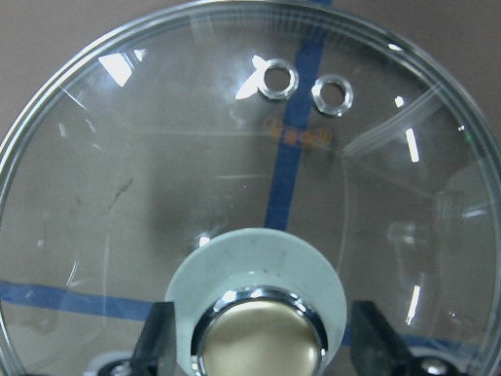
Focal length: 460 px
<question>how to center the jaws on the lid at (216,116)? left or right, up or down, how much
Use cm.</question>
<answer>Left: 1.9 cm, up: 7.2 cm</answer>
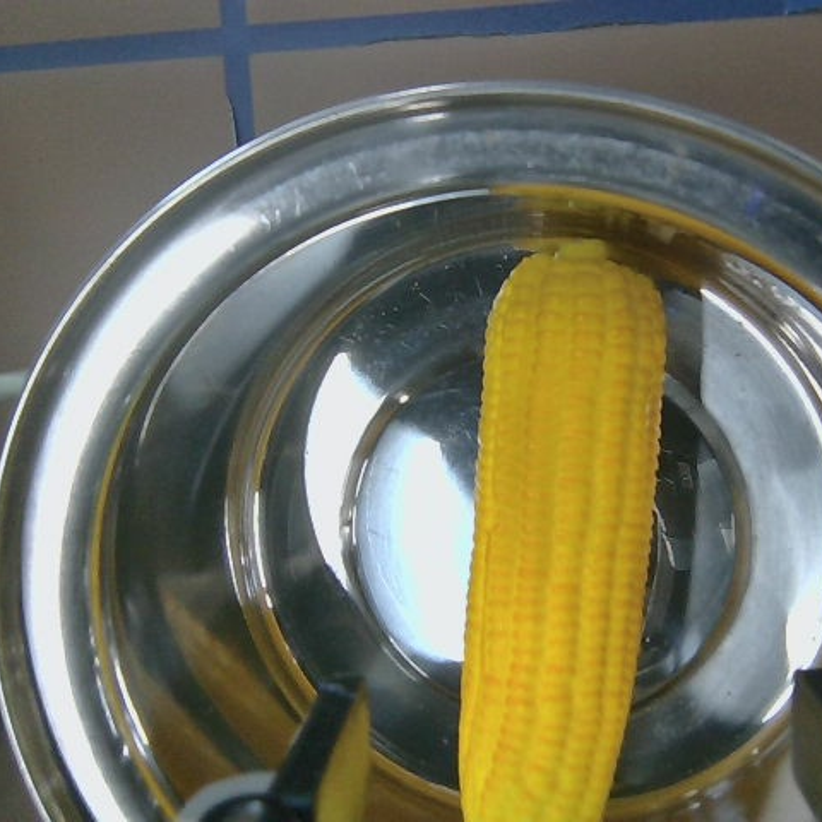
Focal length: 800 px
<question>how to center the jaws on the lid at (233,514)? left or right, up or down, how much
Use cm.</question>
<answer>Left: 10.0 cm, up: 1.8 cm</answer>
